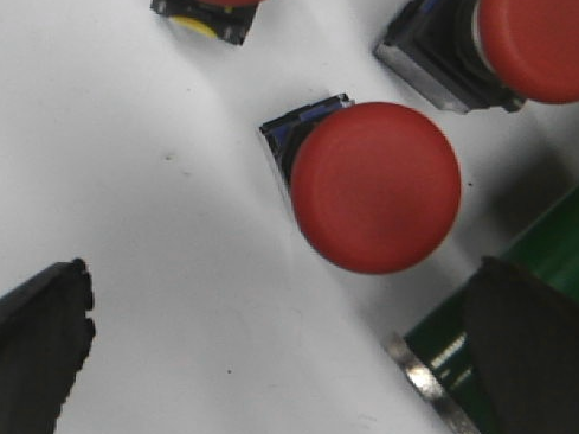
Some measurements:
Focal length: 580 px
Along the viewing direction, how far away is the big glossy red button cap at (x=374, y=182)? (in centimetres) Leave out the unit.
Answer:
12.7
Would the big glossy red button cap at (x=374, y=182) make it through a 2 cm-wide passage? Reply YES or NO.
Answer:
NO.
